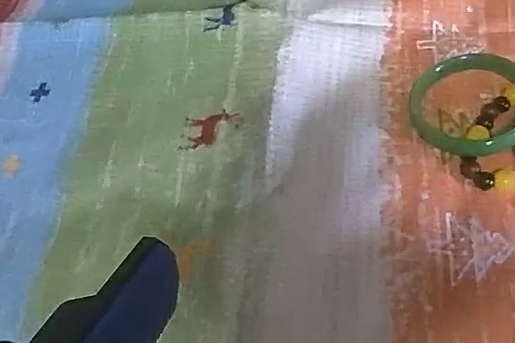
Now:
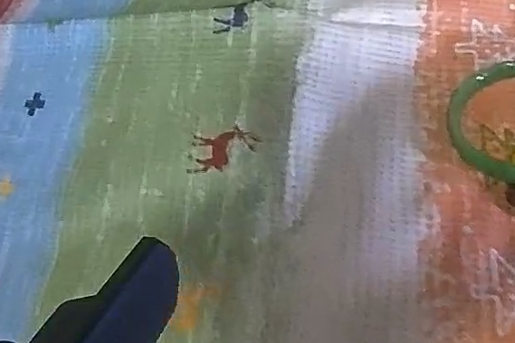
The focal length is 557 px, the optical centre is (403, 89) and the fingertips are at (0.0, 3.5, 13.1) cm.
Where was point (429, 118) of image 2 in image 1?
[393, 103]
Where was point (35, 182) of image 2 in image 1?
[41, 160]
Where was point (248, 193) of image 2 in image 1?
[233, 165]
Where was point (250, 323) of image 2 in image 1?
[233, 275]
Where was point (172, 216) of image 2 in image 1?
[166, 186]
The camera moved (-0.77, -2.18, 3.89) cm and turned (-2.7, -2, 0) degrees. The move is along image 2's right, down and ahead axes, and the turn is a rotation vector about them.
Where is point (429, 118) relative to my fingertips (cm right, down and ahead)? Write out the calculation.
In image 1: (393, 103)
Lens distortion: small
Corrected for the turn = (393, 103) rotated by (2.7, 2, 0) degrees = (412, 77)
Disparity in y = 77 - 118 = -41 px
Pixels from centre = 77 - 89 = -12 px
Depth = (focal length * move down - pixels from centre * move ahead) / disparity = (557 * (-2.18) - (-12) * 3.89) / (-41) = (-1214.26 - (-46.68)) / (-41) = -1167.58 / (-41) = 28.5 cm
Right of the camera = (x - centre x) * depth / focal length = (429 - 403) * 28.5 / 557 = 1.3 cm
Down from the camera = (y - centre y) * depth / focal length = (118 - 89) * 28.5 / 557 = 1.5 cm
Offset = (right, down, depth) - fingertips = (1.3, 1.5, 28.5) - (0.0, 3.5, 13.1) = (1.3, -2.0, 15.4) cm
Between the fingers? no
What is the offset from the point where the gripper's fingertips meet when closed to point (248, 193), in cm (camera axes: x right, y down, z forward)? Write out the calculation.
In image 1: (233, 165)
Lens distortion: small
Corrected for the turn = (233, 165) rotated by (2.7, 2, 0) degrees = (255, 138)
Disparity in y = 138 - 193 = -55 px
Pixels from centre = 138 - 89 = 49 px
Depth = (focal length * move down - pixels from centre * move ahead) / disparity = (557 * (-2.18) - 49 * 3.89) / (-55) = (-1214.26 - 190.61) / (-55) = -1404.87 / (-55) = 25.5 cm
Right of the camera ~ -7.4 cm
Down from the camera ~ 4.9 cm
Offset = (right, down, depth) - fingertips = (-7.4, 4.9, 25.5) - (0.0, 3.5, 13.1) = (-7.4, 1.4, 12.4) cm
Between the fingers? no
